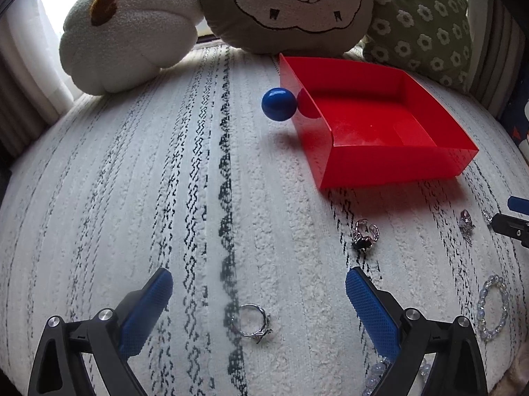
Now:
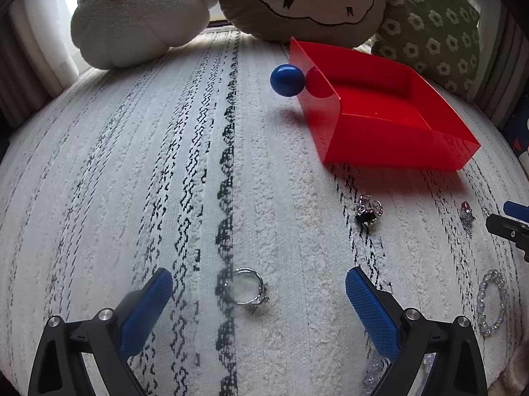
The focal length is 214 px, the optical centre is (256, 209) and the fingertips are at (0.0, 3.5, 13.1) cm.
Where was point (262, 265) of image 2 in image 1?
[265, 298]
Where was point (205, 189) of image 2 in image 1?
[206, 227]
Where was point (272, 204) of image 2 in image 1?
[271, 238]
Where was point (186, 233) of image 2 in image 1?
[192, 271]
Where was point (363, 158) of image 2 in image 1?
[359, 181]
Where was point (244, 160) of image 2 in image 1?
[241, 194]
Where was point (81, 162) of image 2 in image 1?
[84, 198]
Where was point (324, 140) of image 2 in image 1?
[320, 164]
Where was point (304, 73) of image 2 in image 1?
[295, 95]
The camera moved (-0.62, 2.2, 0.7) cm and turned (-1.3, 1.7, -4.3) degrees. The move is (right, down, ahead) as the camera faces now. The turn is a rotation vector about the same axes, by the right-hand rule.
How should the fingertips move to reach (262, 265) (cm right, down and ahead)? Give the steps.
Match in image 1: (265, 298)
Lens distortion: too large to triangulate
Depth ≈ 12.9 cm
Right of the camera = (x - centre x) × depth / focal length = (262 - 256) × 12.9 / 214 = 0.4 cm
Down from the camera = (y - centre y) × depth / focal length = (265 - 209) × 12.9 / 214 = 3.4 cm
From the fingertips = (right, down, depth) - fingertips = (0.4, 3.4, 12.9) - (0.0, 3.5, 13.1) = (0.4, -0.1, -0.2) cm
If I closed now, would that point be between the fingertips? yes
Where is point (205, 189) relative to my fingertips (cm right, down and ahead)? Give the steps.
Match in image 1: (206, 227)
Lens distortion: small
Corrected for the turn = (206, 227) rotated by (1.3, -1.7, 4.3) degrees = (198, 218)
Disparity in y = 218 - 189 = 29 px
Pixels from centre = 218 - 209 = 9 px
Depth = (focal length × move down - pixels from centre × move ahead) / disparity = (214 × 2.2 - 9 × 0.7) / 29 = (470.8 - 6.3) / 29 = 464.5 / 29 = 16.0 cm
Right of the camera = (x - centre x) × depth / focal length = (205 - 256) × 16.0 / 214 = -3.8 cm
Down from the camera = (y - centre y) × depth / focal length = (189 - 209) × 16.0 / 214 = -1.5 cm
From the fingertips = (right, down, depth) - fingertips = (-3.8, -1.5, 16.0) - (0.0, 3.5, 13.1) = (-3.8, -5.0, 2.9) cm
If I closed now, would that point be between the fingertips? no
